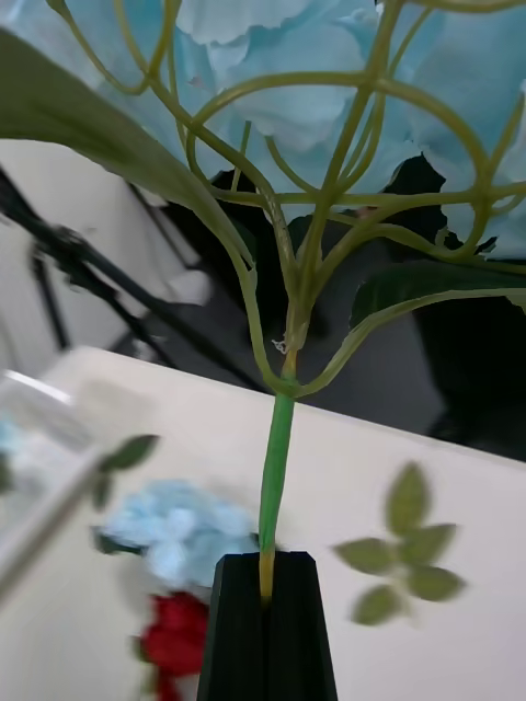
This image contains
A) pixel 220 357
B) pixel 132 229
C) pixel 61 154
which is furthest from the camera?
pixel 132 229

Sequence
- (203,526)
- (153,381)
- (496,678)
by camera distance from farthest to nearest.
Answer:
1. (153,381)
2. (203,526)
3. (496,678)

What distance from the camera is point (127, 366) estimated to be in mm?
869

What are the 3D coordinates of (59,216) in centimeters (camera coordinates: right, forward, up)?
(-100.4, 217.2, 69.0)

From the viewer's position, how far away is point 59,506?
63.1 centimetres

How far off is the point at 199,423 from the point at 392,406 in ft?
3.07

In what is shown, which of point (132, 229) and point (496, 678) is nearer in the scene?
point (496, 678)

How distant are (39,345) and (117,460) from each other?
5.725ft

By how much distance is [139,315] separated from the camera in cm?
266.8

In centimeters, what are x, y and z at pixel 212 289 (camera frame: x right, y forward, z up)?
(-27.0, 256.8, 37.1)

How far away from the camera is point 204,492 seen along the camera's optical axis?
55.2cm

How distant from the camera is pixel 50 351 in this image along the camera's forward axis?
86.55 inches

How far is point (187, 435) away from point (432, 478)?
1.155ft

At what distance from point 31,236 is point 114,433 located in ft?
1.96

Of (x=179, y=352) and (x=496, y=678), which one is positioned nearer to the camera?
(x=496, y=678)

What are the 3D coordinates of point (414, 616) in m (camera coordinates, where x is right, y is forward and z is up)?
(0.132, 0.359, -0.223)

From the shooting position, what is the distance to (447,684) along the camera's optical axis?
1.051 feet

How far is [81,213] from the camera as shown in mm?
2256

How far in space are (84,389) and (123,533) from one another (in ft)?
1.65

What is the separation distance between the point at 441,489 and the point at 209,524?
23.4 cm

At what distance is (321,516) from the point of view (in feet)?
1.51

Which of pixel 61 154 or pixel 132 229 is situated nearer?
pixel 61 154

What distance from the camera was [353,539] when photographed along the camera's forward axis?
0.43m
